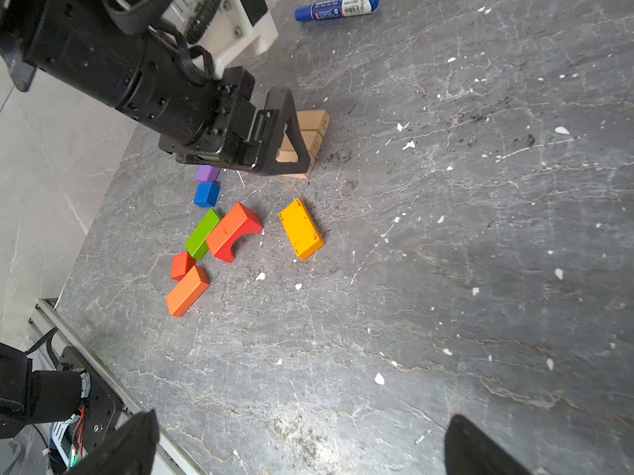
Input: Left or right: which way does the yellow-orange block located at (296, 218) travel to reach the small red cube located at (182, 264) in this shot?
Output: Left
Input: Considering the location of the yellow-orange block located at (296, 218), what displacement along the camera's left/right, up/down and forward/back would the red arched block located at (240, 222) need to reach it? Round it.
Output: Right: 6 centimeters / up: 0 centimeters / back: 2 centimeters
